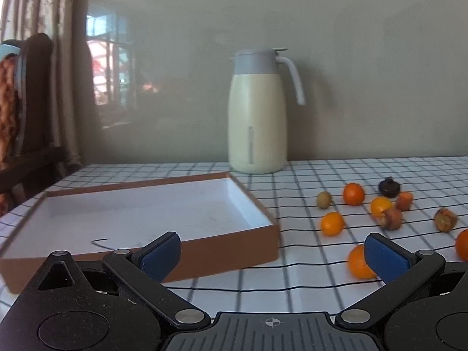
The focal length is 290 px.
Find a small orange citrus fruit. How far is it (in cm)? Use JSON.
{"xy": [333, 223], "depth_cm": 36.1}
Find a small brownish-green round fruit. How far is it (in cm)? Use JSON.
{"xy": [324, 198], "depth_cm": 44.4}
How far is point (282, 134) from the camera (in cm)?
63.4
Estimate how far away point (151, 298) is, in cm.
6.6
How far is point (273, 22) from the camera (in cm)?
67.8
